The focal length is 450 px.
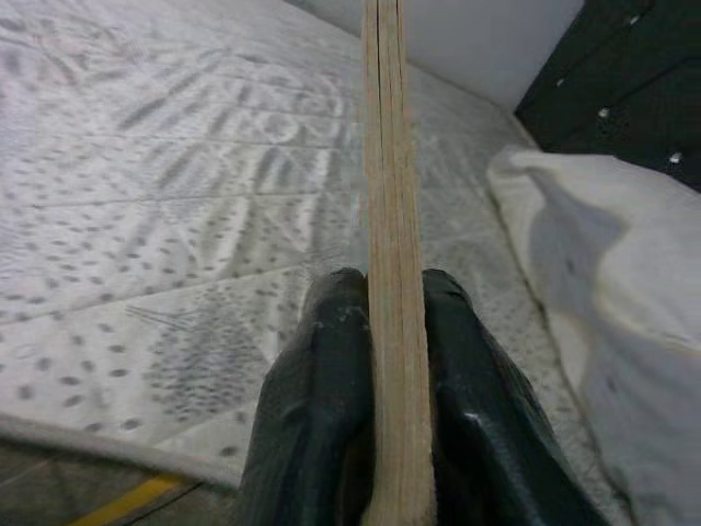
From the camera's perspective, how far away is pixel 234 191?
18.00 inches

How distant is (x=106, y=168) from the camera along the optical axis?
0.400 metres

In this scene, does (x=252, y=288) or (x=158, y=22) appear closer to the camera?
(x=252, y=288)

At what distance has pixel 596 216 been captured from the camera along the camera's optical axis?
52.3 centimetres

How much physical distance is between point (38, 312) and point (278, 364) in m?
0.270

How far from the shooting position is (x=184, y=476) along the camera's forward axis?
242mm

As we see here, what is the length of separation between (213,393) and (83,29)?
1.869 feet

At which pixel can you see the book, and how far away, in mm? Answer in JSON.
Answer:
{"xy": [383, 197], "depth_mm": 78}

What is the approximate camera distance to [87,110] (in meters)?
0.457

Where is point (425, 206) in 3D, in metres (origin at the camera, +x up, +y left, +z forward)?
(0.077, -0.108, 0.638)

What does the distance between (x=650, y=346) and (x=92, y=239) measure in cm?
46.3

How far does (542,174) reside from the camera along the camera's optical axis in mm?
630

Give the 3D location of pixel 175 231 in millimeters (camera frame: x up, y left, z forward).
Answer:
(24, 146, 375)

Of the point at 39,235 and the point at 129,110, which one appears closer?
the point at 39,235

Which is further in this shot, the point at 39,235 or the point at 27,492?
the point at 39,235

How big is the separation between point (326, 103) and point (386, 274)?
0.757m

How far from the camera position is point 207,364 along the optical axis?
0.295 metres

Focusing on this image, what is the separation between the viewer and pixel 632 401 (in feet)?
1.238
